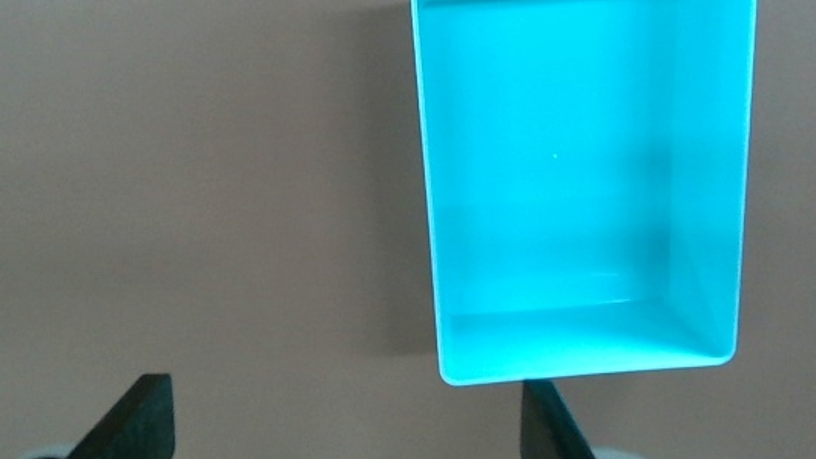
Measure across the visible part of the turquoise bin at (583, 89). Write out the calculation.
Physical span ≈ 26.0 cm
Opposite edges: (425, 181), (746, 156)
Apparent span = sqrt((746 - 425)^2 + (181 - 156)^2) = 322 px
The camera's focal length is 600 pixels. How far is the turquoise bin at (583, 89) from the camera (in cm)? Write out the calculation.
Distance from the camera = focal length * physical span / apparent span = 600 * 26.0 / 322 = 48.4 cm
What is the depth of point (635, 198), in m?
0.554
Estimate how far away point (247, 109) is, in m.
0.536
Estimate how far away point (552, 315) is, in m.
0.571
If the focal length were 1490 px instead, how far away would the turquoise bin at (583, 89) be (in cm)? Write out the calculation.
Distance from the camera = focal length * physical span / apparent span = 1490 * 26.0 / 322 = 120.3 cm
